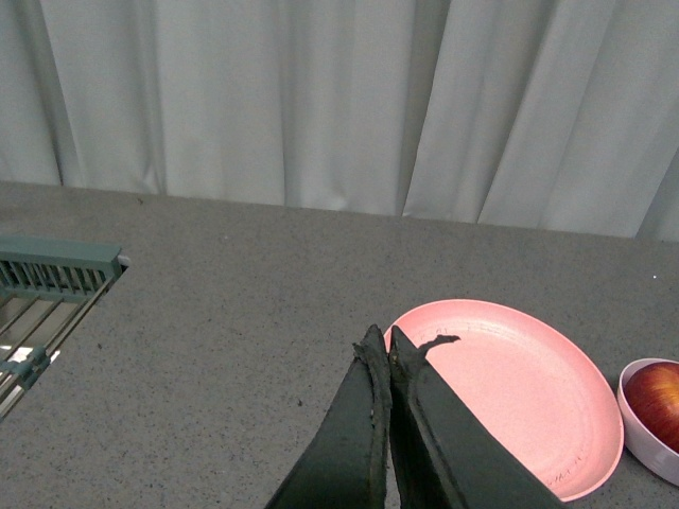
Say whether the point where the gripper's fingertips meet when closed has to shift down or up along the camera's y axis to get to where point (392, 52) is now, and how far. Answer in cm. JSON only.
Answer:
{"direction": "up", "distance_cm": 30.3}

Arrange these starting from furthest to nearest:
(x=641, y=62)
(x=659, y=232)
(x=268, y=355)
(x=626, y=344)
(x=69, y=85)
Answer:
(x=659, y=232) → (x=69, y=85) → (x=641, y=62) → (x=626, y=344) → (x=268, y=355)

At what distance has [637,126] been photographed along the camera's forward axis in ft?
1.948

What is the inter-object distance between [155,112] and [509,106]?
54.6 centimetres

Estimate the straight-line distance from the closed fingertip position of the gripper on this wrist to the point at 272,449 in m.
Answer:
0.308

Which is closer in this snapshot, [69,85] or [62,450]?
[62,450]

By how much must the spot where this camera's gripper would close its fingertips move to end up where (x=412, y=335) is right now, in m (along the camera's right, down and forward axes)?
(0.070, 0.064, 0.364)

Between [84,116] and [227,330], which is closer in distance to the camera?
[227,330]

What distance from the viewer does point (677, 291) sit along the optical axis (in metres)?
0.594

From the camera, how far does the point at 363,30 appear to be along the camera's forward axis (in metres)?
0.565

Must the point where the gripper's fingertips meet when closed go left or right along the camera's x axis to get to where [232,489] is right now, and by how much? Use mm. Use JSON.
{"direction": "left", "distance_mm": 95}

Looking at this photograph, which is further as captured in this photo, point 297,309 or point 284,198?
point 284,198

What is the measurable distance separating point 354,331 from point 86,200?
0.545 meters

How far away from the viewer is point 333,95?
0.622 meters

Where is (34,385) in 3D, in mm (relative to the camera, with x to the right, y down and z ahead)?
(-300, 123, 413)

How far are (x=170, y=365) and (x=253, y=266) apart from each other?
0.188m

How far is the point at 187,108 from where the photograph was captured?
2.154 feet

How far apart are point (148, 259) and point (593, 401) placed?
56.5cm

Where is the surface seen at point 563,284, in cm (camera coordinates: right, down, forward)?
(31.6, 3.3, 59.1)

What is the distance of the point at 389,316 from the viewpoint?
0.514m

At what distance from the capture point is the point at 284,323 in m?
0.496

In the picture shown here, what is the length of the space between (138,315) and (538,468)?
17.54 inches

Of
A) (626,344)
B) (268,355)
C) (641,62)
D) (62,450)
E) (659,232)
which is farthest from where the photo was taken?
(659,232)

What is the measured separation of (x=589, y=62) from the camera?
544mm

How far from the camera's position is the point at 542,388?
425 mm

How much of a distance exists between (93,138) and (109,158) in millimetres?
40

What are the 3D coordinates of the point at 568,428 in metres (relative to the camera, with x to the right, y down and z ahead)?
(0.212, 0.155, 0.387)
